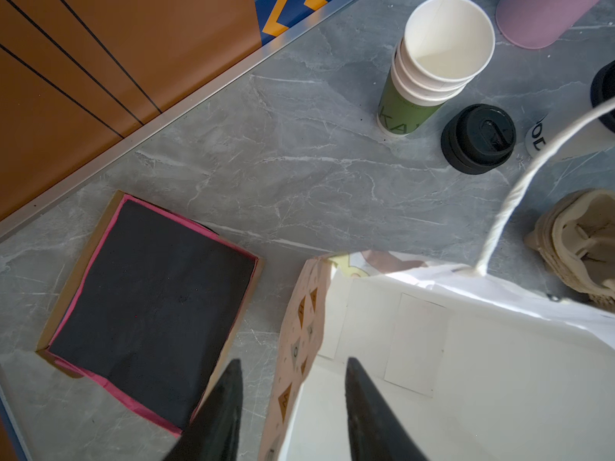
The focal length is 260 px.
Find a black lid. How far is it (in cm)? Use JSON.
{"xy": [479, 135], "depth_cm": 34.9}
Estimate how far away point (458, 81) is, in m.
0.254
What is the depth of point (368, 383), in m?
0.081
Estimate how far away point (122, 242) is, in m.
0.334
